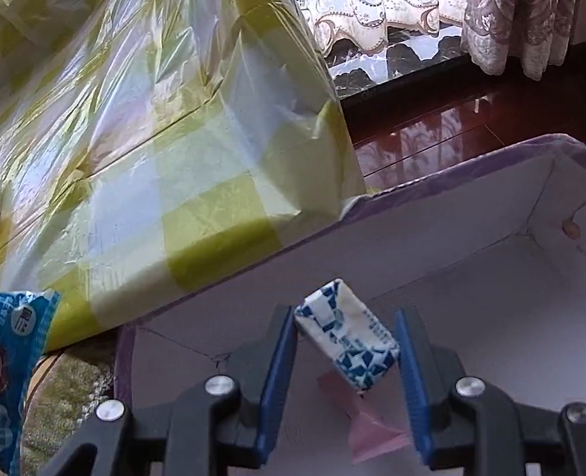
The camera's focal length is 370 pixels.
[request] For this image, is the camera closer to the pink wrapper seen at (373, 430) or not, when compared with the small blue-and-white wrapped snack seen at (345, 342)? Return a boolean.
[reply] false
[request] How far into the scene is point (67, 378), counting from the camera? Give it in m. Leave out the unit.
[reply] 0.173
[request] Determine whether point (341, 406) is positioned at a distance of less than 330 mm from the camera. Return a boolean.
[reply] true
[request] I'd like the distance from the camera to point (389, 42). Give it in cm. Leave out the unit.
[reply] 101.3
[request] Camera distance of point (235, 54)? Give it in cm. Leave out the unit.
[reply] 20.4
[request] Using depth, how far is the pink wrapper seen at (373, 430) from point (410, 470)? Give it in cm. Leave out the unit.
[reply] 5.4
